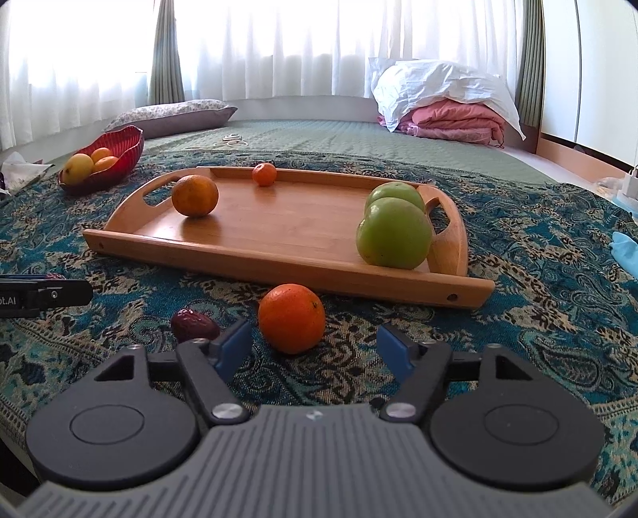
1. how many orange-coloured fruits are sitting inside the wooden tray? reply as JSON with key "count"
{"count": 2}
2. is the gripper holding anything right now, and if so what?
nothing, it's empty
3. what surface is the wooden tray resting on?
dark teal patterned cloth
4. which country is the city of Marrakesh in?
Marrakesh is in Morocco.
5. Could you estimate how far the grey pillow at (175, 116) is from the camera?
119.9 centimeters
